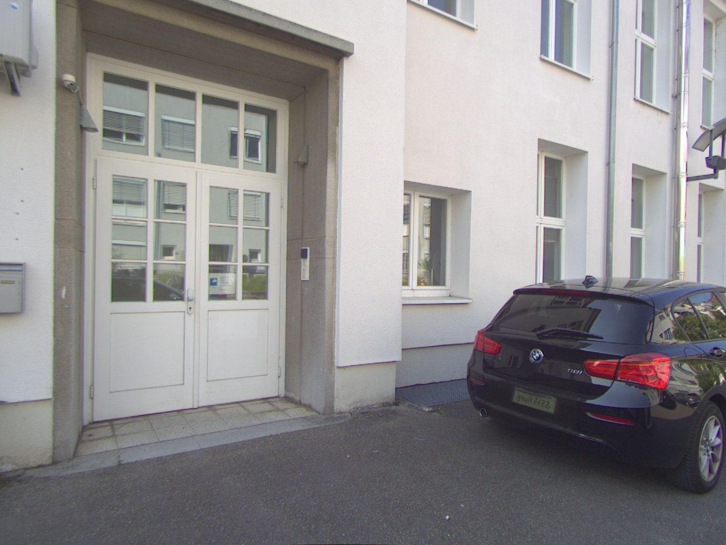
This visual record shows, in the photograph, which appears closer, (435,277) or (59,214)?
(59,214)

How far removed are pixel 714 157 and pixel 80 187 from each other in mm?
10911

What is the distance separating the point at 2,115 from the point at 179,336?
2.26m

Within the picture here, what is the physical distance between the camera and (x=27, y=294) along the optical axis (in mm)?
2996

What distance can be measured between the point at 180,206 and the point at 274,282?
49.8 inches

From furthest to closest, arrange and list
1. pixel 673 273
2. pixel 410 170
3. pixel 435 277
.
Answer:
pixel 673 273
pixel 435 277
pixel 410 170

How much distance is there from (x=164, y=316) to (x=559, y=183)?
22.6 ft

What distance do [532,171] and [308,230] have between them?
472 cm

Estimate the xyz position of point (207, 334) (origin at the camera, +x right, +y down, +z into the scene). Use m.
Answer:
(-1.60, 0.61, 4.52)

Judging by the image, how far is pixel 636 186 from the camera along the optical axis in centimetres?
979

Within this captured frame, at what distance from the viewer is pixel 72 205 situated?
3.72 metres

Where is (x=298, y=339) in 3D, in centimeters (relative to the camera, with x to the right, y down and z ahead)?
(-68, 68, 466)

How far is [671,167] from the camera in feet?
31.0

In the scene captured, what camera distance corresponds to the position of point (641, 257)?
31.7ft

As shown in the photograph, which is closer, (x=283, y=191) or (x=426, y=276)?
(x=283, y=191)

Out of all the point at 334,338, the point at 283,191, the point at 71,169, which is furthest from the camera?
the point at 283,191

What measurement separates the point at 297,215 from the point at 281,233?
0.36 metres

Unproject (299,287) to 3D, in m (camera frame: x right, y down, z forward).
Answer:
(-0.68, 0.15, 4.72)

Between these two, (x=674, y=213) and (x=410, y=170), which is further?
(x=674, y=213)

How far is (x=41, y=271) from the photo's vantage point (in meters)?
3.04

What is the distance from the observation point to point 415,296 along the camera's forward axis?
615 cm

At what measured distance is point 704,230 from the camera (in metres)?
11.1

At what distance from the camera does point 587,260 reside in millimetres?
7917
